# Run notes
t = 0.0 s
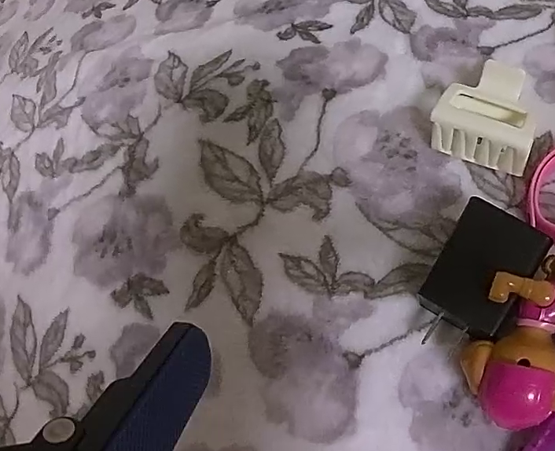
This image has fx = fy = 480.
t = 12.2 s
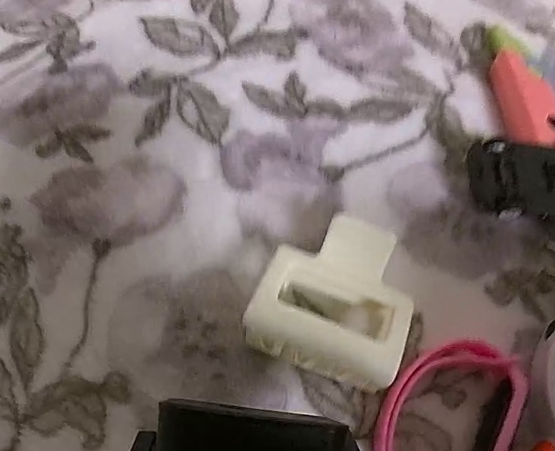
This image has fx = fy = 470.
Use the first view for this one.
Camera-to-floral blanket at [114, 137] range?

About 31.0 centimeters.

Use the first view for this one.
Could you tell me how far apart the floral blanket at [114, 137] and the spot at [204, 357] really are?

About 23.3 centimeters.

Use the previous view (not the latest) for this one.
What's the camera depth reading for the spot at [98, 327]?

About 25.6 centimeters.

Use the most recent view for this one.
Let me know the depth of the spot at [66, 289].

About 17.4 centimeters.

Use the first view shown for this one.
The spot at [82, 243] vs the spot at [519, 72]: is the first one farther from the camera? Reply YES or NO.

YES.

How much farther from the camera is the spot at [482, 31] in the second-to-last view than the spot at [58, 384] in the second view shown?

11.3 centimeters.

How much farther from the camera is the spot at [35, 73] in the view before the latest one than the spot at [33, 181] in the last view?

17.7 centimeters.

